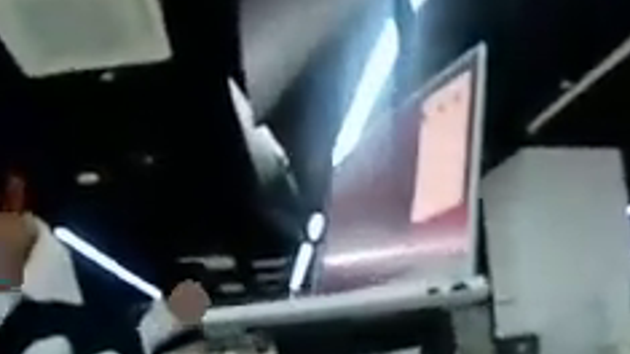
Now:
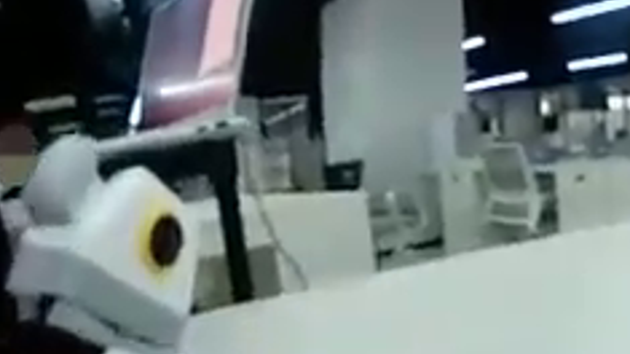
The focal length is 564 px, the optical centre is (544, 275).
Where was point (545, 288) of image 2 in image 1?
out of view
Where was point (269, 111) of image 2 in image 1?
hidden
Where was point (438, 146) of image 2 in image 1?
[614, 315]
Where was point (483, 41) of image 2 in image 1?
out of view
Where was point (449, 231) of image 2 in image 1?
out of view
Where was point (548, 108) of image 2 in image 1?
out of view
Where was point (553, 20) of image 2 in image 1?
out of view
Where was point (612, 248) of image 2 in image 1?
out of view
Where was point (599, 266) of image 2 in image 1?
out of view
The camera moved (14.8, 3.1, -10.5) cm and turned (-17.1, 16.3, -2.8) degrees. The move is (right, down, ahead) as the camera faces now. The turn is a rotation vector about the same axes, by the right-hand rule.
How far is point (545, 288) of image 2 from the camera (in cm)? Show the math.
Same point in image 1: out of view, so can't triangulate
Depth ≈ 49.0 cm
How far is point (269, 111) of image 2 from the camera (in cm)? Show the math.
Same point in image 1: hidden, so can't triangulate
Depth ≈ 474.7 cm
